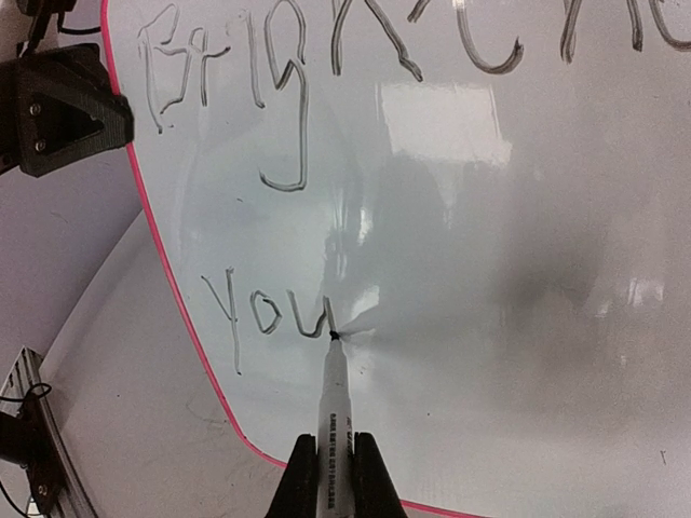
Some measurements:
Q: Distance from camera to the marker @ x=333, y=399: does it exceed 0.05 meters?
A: yep
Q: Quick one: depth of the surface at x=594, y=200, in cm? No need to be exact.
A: ~9 centimeters
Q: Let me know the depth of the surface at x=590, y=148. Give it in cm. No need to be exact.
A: ~8 centimeters
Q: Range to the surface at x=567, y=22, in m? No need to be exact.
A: ~0.07 meters
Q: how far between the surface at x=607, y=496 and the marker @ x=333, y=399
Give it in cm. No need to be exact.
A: ~16 centimeters
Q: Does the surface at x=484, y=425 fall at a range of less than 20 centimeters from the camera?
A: yep
